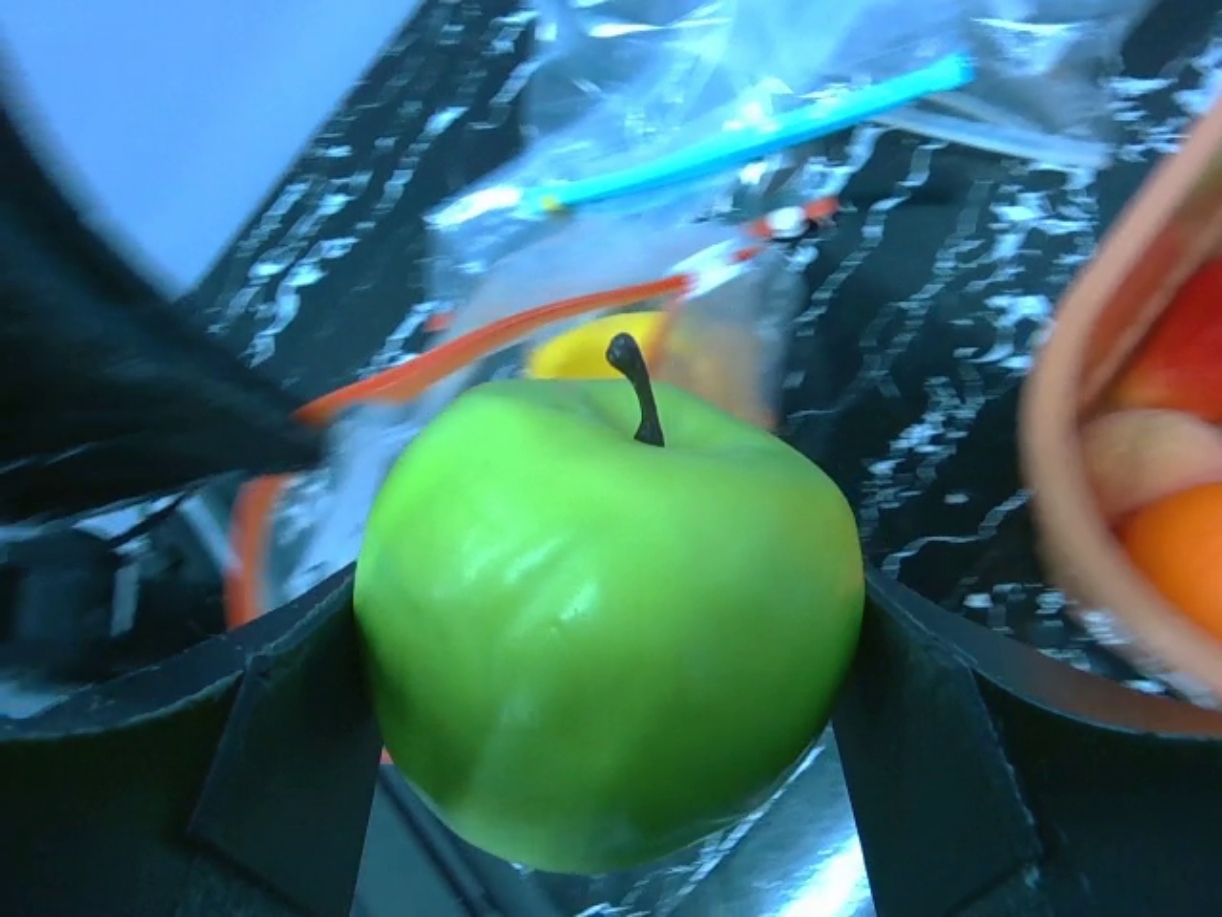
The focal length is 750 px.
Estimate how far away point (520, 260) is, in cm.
49.4
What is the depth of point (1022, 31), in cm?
38.3
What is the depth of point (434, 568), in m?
0.099
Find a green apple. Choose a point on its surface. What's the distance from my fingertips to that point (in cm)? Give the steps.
Where the fingertips would meet: at (609, 564), depth ≈ 14.9 cm
Green apple: at (611, 631), depth ≈ 9.2 cm
Ahead = object depth - fingertip depth = 9.2 - 14.9 = -5.7 cm
Right of the fingertips ≈ 0.1 cm
Down from the fingertips ≈ 0.1 cm
Distance = √(ahead² + right² + down²) = √((-5.7)² + 0.1² + 0.1²) = 5.7 cm
